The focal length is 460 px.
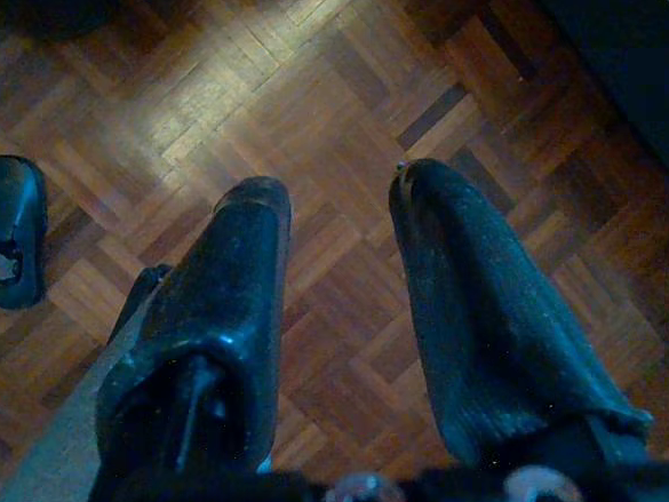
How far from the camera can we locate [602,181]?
28.02 inches

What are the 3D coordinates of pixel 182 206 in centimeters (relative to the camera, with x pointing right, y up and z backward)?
(-21.3, 6.2, -63.7)

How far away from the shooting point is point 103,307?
64.3 centimetres

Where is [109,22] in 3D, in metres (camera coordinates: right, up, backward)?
(-0.293, 0.297, -0.586)

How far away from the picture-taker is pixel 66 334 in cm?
64.2

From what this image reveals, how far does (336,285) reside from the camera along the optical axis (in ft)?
2.252

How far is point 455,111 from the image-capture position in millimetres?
665

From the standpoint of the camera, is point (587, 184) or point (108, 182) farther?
point (587, 184)

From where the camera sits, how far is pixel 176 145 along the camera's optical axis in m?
0.623

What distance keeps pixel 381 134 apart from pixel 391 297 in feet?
0.800

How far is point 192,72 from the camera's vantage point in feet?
2.000

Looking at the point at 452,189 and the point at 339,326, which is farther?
the point at 339,326

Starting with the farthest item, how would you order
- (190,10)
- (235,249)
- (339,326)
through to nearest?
(339,326) > (190,10) > (235,249)

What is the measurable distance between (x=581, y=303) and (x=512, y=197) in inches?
8.58

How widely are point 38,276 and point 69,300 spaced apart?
5.0 cm

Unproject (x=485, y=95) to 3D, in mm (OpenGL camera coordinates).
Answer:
(221, 228, -666)

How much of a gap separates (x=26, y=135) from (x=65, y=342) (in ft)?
0.941

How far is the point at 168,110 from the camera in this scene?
2.014 ft

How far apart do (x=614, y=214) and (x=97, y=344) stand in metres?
0.811

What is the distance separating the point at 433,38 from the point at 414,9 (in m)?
0.047

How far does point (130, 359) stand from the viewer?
0.064m

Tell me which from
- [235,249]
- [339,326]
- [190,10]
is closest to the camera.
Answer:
[235,249]
